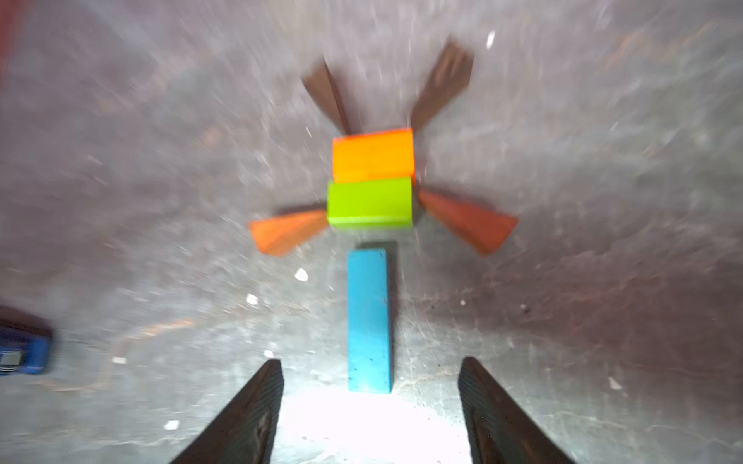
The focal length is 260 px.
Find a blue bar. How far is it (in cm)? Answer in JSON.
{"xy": [370, 377], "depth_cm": 17.7}
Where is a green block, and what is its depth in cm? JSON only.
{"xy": [372, 203], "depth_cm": 18.5}
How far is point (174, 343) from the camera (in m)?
0.232
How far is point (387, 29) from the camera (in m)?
0.245
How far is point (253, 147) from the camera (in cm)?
25.4
